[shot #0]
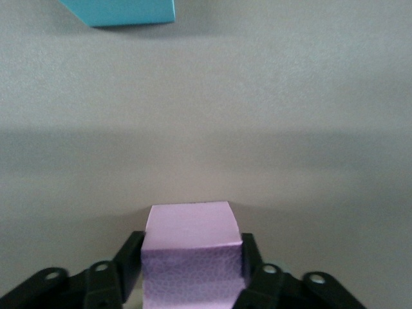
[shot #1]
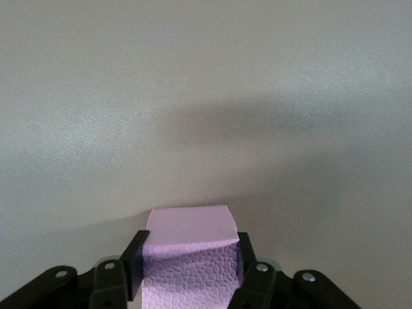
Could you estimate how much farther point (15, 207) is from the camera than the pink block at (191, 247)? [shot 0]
5.0 cm
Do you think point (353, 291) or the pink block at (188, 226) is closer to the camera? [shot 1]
The pink block at (188, 226)
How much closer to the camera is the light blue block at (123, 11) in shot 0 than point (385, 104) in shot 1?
4.8 cm
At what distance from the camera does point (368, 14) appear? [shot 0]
17.9 cm
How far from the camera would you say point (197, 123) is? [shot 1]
18.8 cm
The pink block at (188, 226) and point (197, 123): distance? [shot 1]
7.5 cm
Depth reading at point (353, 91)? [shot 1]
19.5 cm
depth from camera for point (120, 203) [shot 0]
18.7 cm
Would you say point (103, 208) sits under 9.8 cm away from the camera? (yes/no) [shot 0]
No
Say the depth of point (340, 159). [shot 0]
19.6 cm
